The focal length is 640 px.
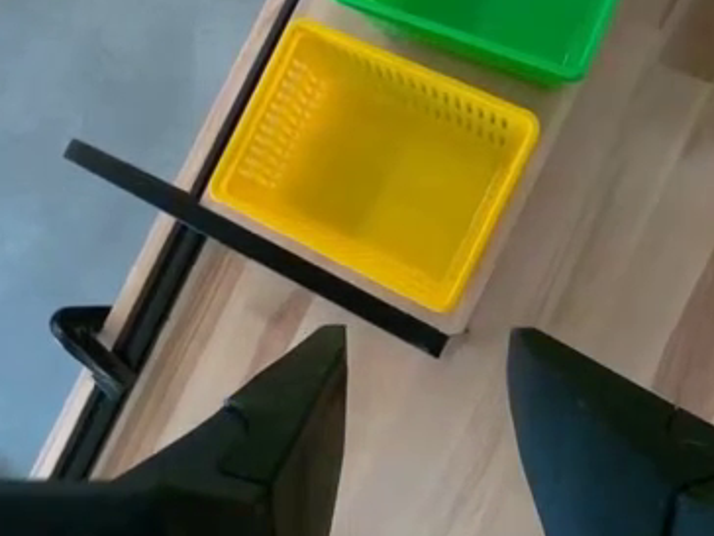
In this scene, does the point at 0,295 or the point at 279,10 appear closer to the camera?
the point at 279,10

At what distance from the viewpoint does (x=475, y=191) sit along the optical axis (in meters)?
0.414

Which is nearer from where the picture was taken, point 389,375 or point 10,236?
point 389,375

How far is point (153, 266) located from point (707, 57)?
414 millimetres

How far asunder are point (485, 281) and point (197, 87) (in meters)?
1.232

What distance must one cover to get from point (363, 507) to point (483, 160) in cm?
24.9

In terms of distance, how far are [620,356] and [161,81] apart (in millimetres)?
1350

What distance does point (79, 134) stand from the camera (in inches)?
60.58

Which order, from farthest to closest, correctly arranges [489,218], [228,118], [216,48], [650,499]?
1. [216,48]
2. [228,118]
3. [489,218]
4. [650,499]

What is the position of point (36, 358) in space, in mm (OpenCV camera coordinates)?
(-751, 210, 1520)

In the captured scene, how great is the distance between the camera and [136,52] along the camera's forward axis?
1.518 m

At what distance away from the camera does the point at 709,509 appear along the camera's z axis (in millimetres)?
54

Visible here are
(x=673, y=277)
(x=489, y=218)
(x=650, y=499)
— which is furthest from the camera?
(x=673, y=277)

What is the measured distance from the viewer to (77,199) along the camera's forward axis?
1.527 m

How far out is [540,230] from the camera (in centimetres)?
42.5

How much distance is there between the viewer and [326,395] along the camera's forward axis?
0.080 metres

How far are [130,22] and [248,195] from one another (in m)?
1.347

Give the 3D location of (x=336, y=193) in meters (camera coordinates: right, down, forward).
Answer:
(-0.014, -0.051, 0.431)

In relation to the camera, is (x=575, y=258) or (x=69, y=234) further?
(x=69, y=234)

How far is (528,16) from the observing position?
41.5 cm

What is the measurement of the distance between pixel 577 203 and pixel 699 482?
38.6 centimetres

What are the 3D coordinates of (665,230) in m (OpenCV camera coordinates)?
(0.201, -0.024, 0.405)

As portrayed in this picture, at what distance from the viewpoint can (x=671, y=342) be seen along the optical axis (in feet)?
1.309
